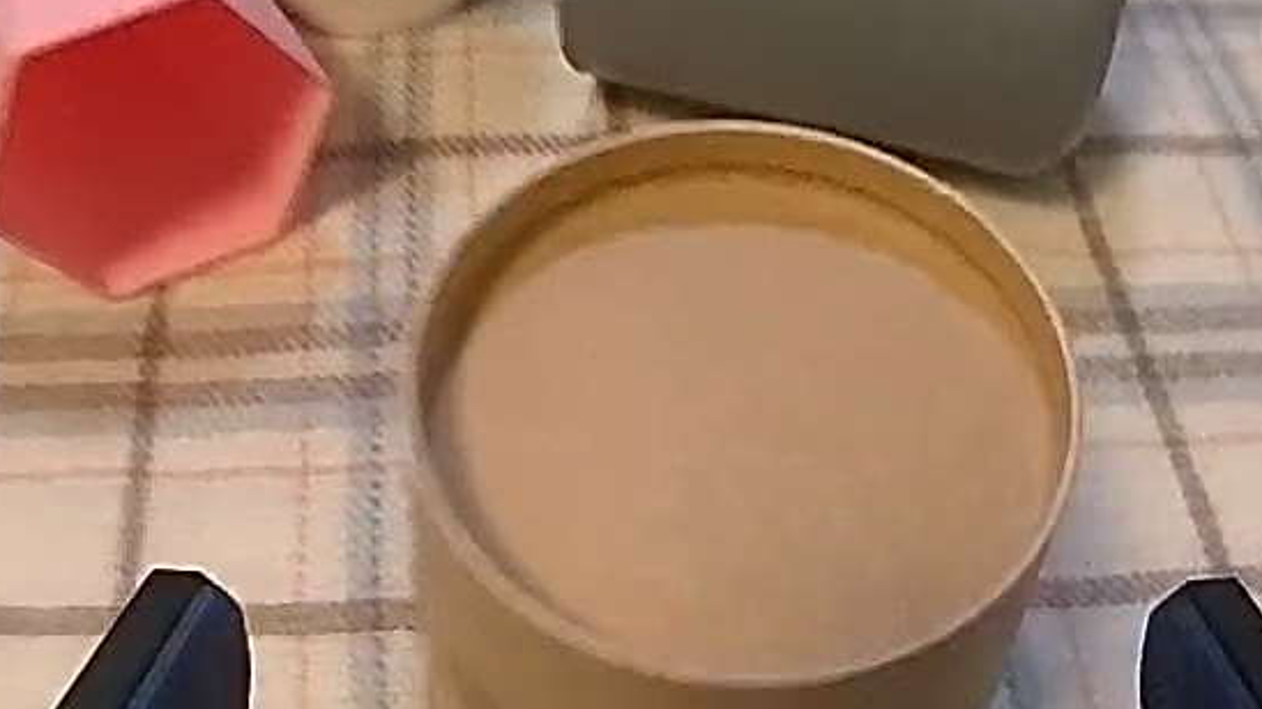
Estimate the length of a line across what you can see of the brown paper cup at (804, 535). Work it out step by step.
Actual size ≈ 6.6 cm
Opposite edges: (415, 535), (1051, 535)
Size in pixels = 1051 - 415 = 636 px
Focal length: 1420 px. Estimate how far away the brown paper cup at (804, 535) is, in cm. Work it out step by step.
Depth = focal length * actual size / size in pixels = 1420 * 6.6 / 636 = 14.7 cm
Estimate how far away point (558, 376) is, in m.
0.16
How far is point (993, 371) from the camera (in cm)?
15.9
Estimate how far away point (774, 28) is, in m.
0.26
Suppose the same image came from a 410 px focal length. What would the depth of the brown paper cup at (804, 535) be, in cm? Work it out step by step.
Depth = focal length * actual size / size in pixels = 410 * 6.6 / 636 = 4.3 cm
